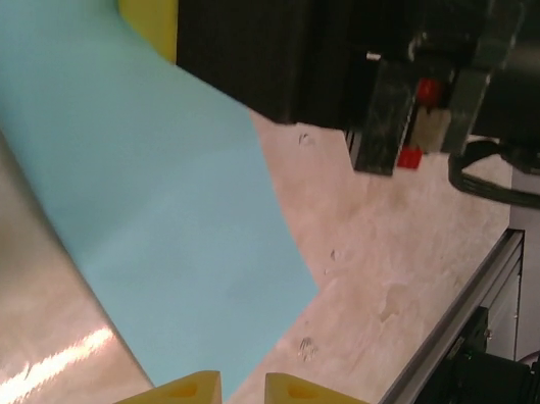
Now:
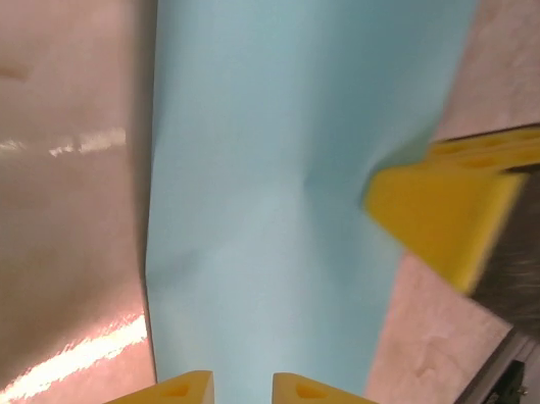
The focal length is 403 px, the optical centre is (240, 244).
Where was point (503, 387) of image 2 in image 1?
[469, 330]
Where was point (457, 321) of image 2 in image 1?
[416, 270]
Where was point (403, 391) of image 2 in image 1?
[369, 334]
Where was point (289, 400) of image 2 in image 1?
on the gripper
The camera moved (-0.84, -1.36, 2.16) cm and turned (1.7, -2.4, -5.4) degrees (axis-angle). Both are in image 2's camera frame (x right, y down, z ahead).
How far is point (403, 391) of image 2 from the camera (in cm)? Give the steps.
Same point in image 1: (369, 334)
Lens distortion: small
Without the rotation = (369, 334) rotated by (-1.7, 2.4, 5.4) degrees = (379, 361)
Shift in y = 361 - 391 = -30 px
Pixels from centre = 361 - 244 = 117 px
Depth = (focal length * move down - pixels from centre * move ahead) / shift = (403 * (-1.36) - 117 * 2.16) / (-30) = (-548.08 - 252.72) / (-30) = -800.8 / (-30) = 26.7 cm
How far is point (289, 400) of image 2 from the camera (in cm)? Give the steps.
Same point in image 1: it moves with the camera, so can't triangulate
Estimated depth ~ 7.4 cm
